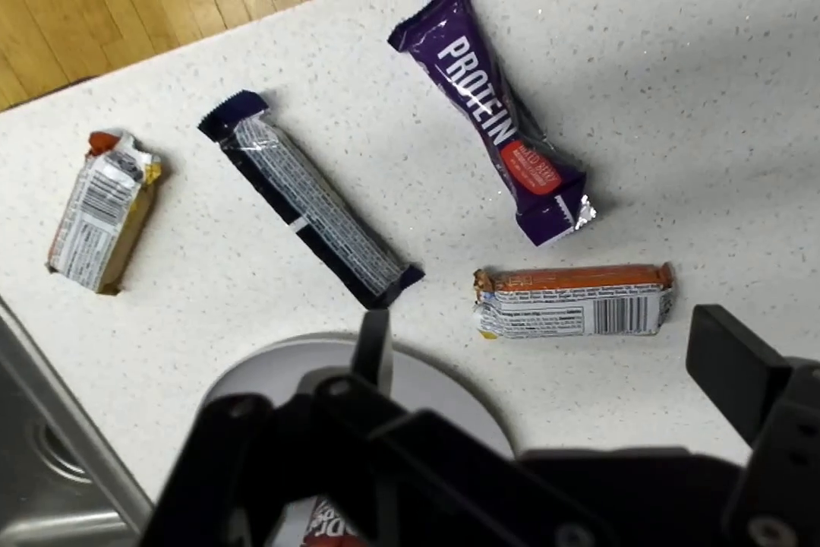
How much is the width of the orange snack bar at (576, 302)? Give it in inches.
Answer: I'd say 1.7 inches.
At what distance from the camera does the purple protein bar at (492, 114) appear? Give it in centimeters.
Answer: I'd say 28.7 centimeters.
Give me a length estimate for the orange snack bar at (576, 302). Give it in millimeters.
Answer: Probably 122 millimeters.
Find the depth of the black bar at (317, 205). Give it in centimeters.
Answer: About 33.6 centimeters.
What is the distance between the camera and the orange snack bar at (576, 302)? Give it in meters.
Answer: Somewhere near 0.339 meters.
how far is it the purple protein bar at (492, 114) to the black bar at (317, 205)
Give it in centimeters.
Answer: roughly 12.0 centimeters
